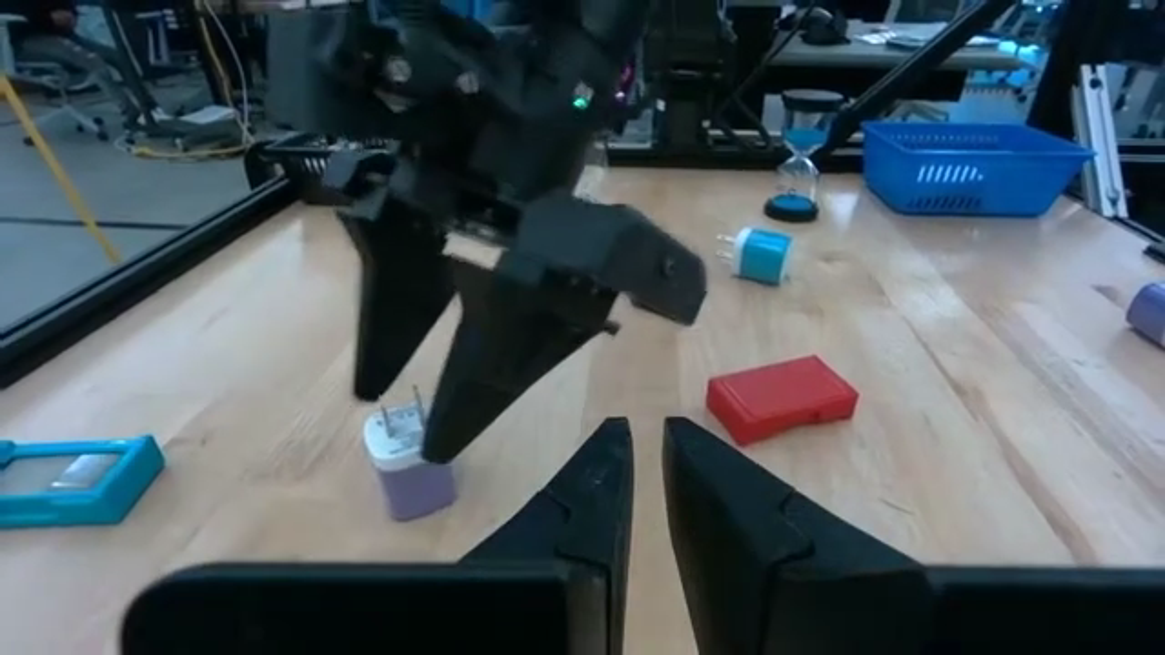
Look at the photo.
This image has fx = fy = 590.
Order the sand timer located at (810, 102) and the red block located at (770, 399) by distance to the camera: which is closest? The red block.
